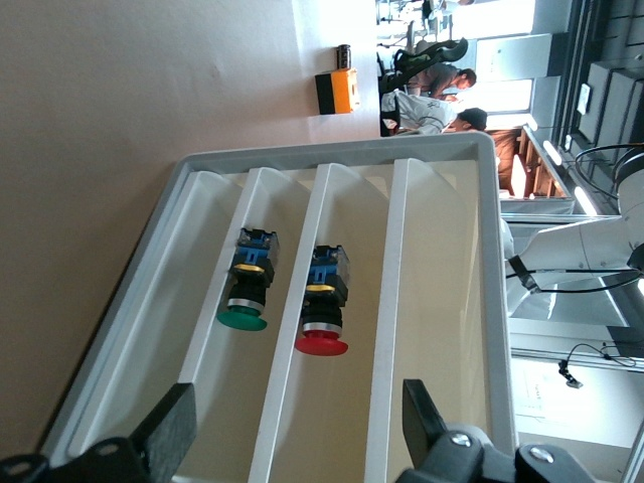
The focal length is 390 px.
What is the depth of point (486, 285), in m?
0.24
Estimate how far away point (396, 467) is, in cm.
23.6
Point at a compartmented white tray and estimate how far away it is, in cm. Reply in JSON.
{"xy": [269, 412], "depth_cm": 23.5}
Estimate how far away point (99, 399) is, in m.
0.27
